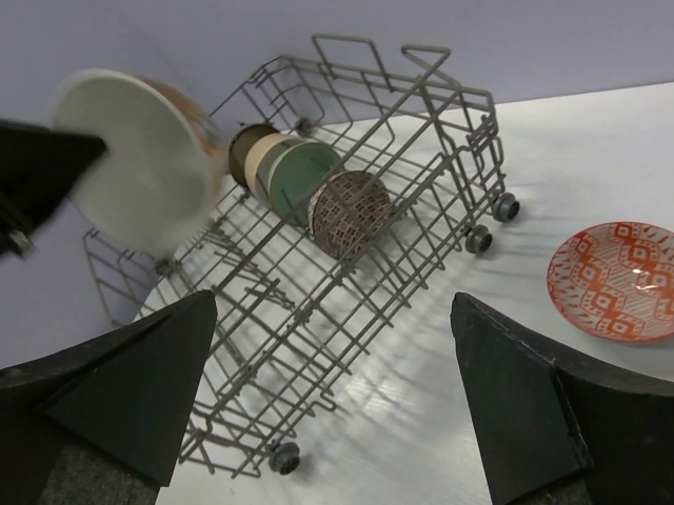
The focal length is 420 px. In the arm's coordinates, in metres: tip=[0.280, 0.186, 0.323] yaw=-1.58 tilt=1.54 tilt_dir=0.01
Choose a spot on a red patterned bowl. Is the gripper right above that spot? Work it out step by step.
Red patterned bowl: pixel (616, 281)
Going straight down, the gripper lands at: (512, 464)
Gap right in the picture ≈ 0.135 m
Gap up in the picture ≈ 0.145 m
Picture right, in the arm's axes = (cos(yaw), sin(yaw)) = (cos(-1.58), sin(-1.58)) = (-0.009, -1.000)
Picture up, in the arm's axes = (-sin(yaw), cos(yaw)) = (1.000, -0.009)
Move = gap right × picture right + gap up × picture up = 0.135 × (-0.009, -1.000) + 0.145 × (1.000, -0.009) = (0.144, -0.136) m
New position = tip + move = (0.280, 0.186) + (0.144, -0.136) = (0.424, 0.050) m
Length of the move = √(0.144² + (-0.136)²) = 0.198 m
Lined up (within 0.02 m)? 0.198 ≥ 0.02, so no
